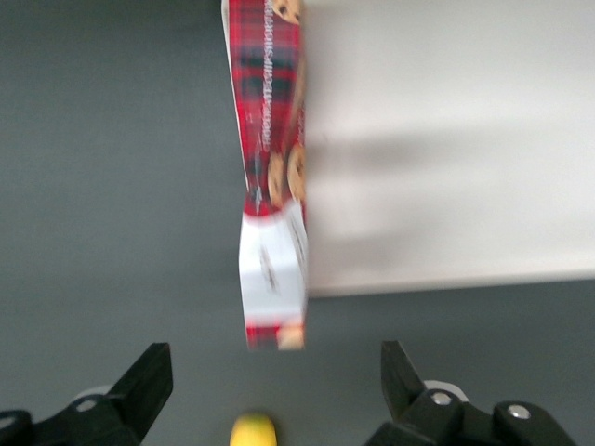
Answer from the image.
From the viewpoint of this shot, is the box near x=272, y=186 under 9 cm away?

no

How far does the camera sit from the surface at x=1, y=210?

About 33.1 cm.

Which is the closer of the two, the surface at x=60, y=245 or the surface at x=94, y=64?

Going with the surface at x=94, y=64.

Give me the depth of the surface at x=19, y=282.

About 35.4 cm.

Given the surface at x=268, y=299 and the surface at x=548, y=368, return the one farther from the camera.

Looks like the surface at x=548, y=368.

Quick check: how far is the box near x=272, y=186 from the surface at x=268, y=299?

Around 7.1 cm, point to point.

